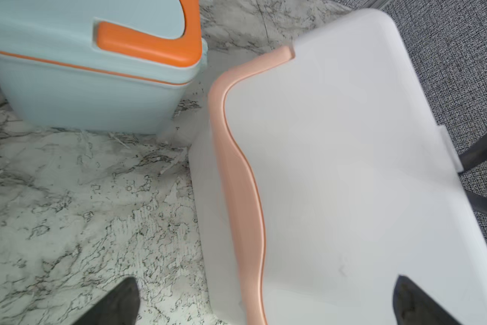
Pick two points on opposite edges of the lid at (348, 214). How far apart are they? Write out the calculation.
Physical size: about 14.3 cm
Edge pixels: (237, 256), (457, 174)
Size in the image = sqrt((457 - 237)^2 + (256 - 174)^2) = 235 px
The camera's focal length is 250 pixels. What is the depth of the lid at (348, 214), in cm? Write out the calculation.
Distance = focal length * physical size / size in the image = 250 * 14.3 / 235 = 15.2 cm
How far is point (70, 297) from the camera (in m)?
0.236
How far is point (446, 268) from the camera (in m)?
0.142
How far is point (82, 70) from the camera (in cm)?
19.0
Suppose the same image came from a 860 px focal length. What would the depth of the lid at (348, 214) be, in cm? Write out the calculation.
Distance = focal length * physical size / size in the image = 860 * 14.3 / 235 = 52.3 cm
